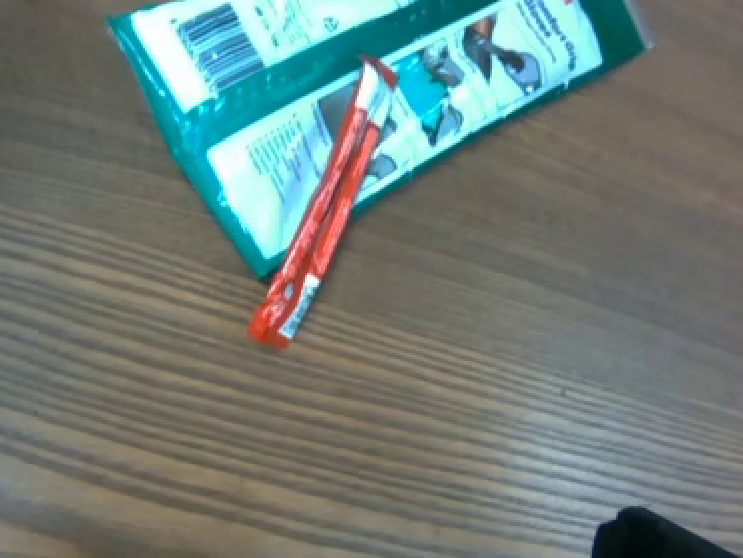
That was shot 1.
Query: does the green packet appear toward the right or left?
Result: Right.
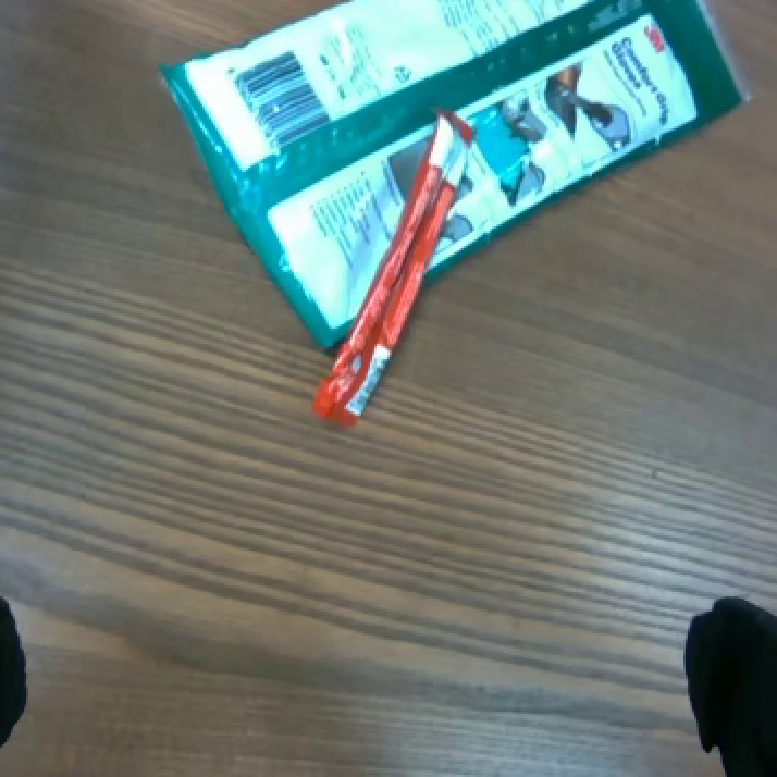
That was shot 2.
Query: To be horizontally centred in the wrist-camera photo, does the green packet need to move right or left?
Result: Left.
